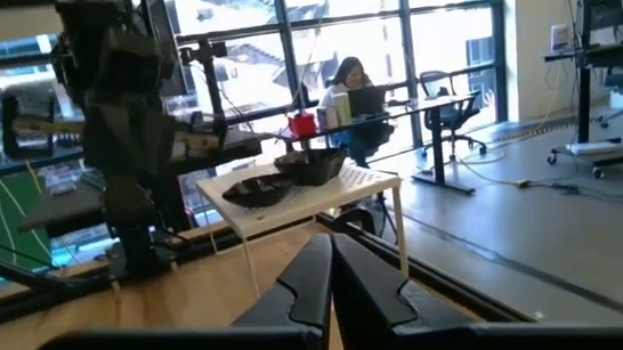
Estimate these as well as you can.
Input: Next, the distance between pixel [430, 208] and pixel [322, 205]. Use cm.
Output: 263.9 centimeters
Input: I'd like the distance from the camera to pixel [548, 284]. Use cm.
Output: 181.5 centimeters
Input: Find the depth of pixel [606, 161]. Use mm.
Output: 2946 millimeters
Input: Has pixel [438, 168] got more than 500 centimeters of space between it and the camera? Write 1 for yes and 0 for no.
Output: 0
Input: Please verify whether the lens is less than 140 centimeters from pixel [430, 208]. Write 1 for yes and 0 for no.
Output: 0
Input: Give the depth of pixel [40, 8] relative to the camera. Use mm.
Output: 2985 millimeters
